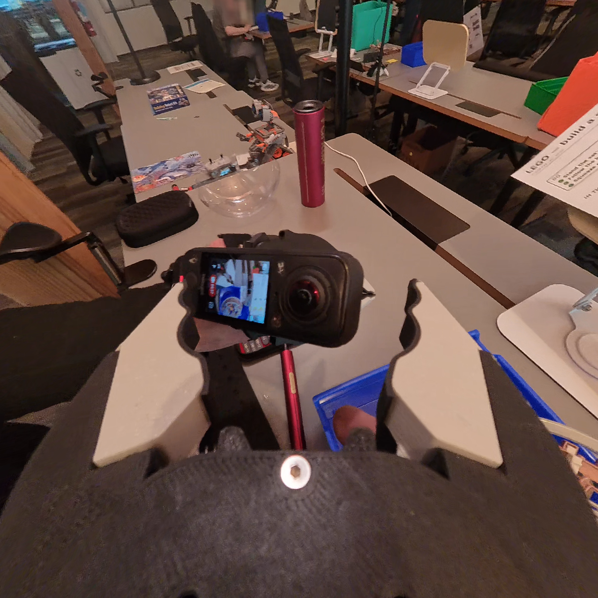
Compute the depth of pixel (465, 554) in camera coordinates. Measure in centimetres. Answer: The depth is 4 cm.
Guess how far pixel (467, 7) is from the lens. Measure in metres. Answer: About 4.28 m from the camera.
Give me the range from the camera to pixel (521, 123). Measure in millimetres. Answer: That's 1377 mm.
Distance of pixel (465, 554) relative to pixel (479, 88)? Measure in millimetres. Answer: Around 2517 mm.
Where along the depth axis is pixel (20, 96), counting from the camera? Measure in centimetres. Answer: Estimated at 147 cm.
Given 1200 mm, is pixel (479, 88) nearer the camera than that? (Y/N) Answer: N
